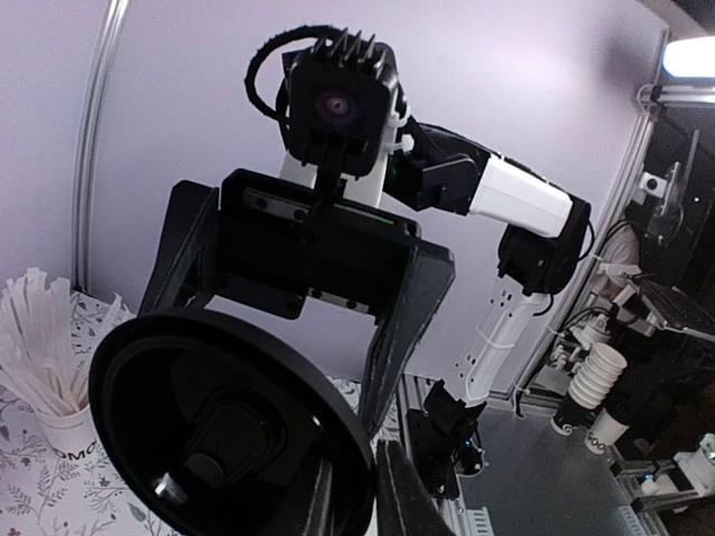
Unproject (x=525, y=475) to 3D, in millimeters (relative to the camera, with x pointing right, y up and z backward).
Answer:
(316, -393, -581)

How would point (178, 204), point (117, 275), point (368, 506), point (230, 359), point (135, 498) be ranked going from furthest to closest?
1. point (117, 275)
2. point (135, 498)
3. point (178, 204)
4. point (230, 359)
5. point (368, 506)

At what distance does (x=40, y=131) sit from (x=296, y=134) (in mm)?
629

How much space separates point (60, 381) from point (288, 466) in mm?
391

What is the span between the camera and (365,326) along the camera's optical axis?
2.444 ft

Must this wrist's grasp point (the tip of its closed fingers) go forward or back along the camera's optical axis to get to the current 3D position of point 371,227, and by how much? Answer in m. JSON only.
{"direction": "forward", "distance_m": 0.077}

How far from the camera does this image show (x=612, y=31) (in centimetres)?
51.7

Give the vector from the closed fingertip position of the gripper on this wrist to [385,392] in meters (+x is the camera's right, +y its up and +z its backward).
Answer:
(0.011, 0.005, -0.037)

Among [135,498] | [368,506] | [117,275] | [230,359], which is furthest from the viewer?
[117,275]

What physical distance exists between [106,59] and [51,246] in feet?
1.234

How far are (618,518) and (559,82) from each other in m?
0.832

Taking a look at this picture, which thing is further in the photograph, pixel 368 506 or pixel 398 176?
pixel 398 176

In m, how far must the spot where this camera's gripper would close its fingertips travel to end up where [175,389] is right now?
0.061

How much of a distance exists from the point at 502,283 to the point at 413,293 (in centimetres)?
36.2

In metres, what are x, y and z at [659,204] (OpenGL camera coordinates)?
(0.604, 0.114, -0.582)

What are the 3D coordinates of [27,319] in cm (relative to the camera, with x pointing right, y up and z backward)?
(-35.2, -6.2, -30.2)

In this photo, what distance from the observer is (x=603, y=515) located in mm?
502

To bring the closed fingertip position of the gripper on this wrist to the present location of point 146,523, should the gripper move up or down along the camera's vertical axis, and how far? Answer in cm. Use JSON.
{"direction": "down", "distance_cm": 25.3}

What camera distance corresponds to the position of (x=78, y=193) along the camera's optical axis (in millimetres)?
626

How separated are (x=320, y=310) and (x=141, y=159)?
0.459 meters

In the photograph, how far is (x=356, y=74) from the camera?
4.39 inches

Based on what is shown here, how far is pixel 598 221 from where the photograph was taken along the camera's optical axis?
659 mm

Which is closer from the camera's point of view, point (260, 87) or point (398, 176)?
point (398, 176)

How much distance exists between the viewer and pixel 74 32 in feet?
1.468

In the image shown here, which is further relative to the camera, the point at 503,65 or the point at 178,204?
the point at 503,65

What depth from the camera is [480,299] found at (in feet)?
2.413

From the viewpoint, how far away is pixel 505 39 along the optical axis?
54.5 cm
